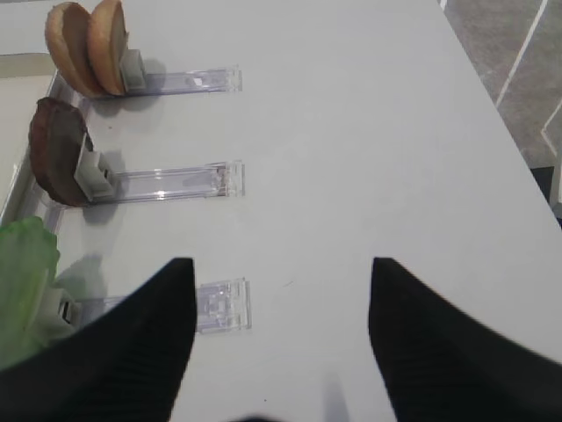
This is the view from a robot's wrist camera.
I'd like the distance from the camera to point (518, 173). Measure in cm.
40.2 cm
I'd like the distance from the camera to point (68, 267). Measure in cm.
33.0 cm
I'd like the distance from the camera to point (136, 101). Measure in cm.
44.9 cm
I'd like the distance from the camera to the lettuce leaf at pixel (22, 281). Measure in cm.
24.9 cm
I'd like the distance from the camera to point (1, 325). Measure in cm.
22.6 cm
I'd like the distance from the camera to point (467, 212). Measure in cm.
37.3 cm
